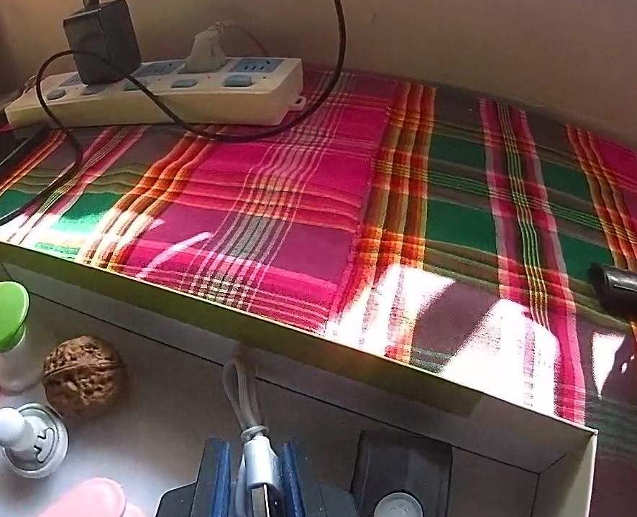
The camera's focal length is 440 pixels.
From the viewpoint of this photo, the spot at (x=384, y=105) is 0.31 m away.
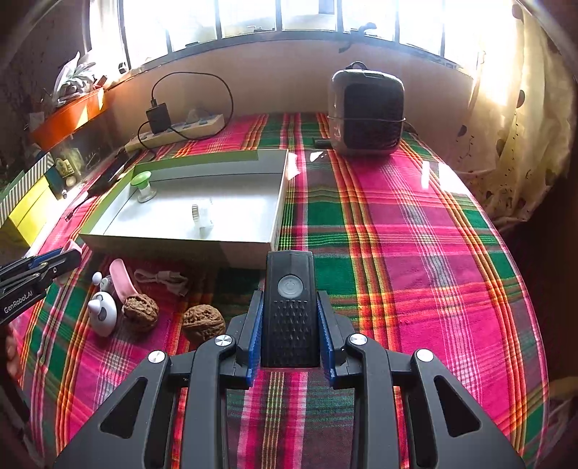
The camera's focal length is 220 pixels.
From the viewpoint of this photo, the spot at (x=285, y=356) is 0.09 m away.
